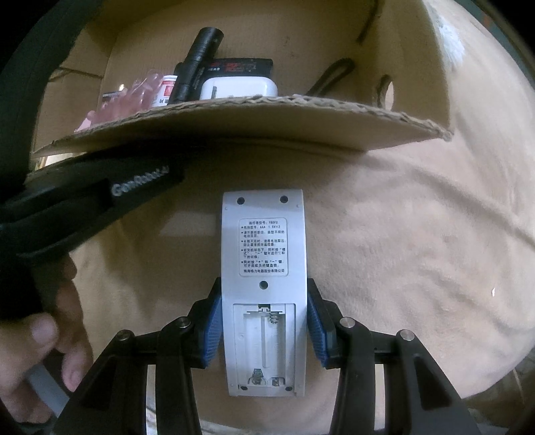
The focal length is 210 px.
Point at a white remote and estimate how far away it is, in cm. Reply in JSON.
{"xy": [262, 224], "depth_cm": 10.2}
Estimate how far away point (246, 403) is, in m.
0.112
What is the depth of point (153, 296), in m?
0.123
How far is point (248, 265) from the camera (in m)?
0.099
